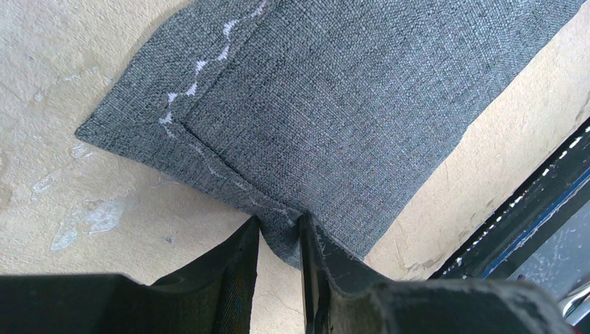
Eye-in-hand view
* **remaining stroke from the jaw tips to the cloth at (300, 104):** 31mm
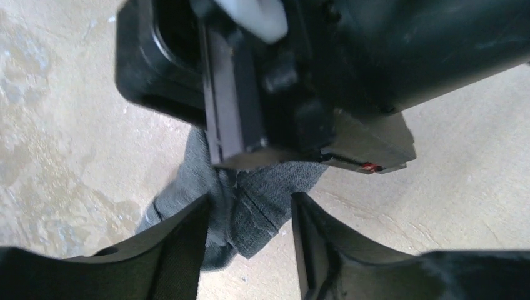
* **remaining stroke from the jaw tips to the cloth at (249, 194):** 5mm
